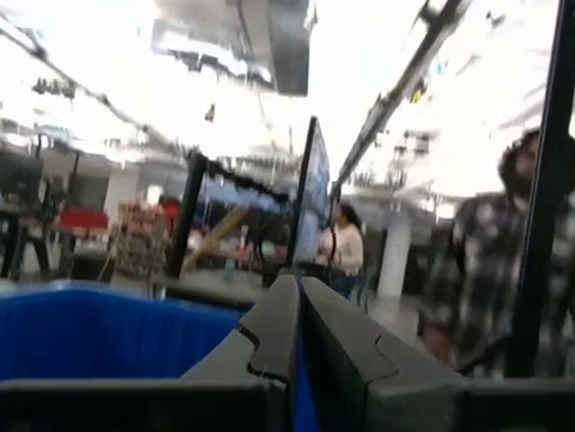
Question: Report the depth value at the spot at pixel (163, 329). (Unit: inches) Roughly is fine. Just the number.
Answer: 22

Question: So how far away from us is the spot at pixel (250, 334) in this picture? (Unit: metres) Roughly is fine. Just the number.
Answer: 0.07

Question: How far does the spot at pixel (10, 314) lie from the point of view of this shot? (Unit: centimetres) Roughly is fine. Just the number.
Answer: 44

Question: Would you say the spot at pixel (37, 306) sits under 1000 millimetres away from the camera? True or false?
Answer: true

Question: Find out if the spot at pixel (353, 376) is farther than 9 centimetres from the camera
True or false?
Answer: false

